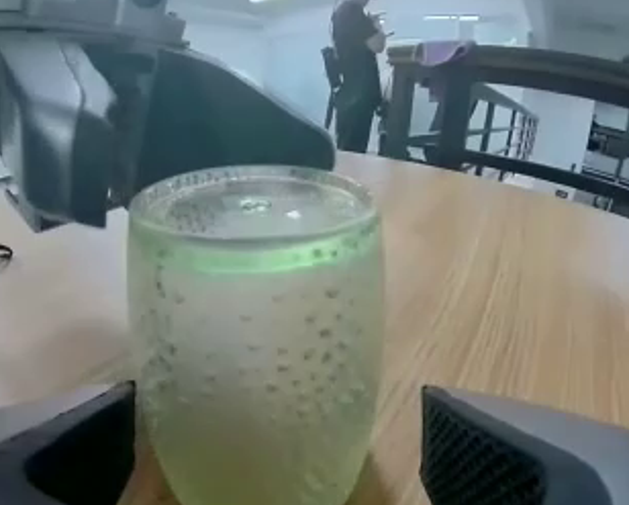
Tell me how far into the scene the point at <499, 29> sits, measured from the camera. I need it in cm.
around 347.4 cm

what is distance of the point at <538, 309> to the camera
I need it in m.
around 0.201 m

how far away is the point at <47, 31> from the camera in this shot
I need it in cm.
around 7.2 cm

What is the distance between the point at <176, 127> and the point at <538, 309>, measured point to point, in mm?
around 258 mm

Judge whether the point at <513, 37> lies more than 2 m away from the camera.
yes

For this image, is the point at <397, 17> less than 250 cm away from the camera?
no

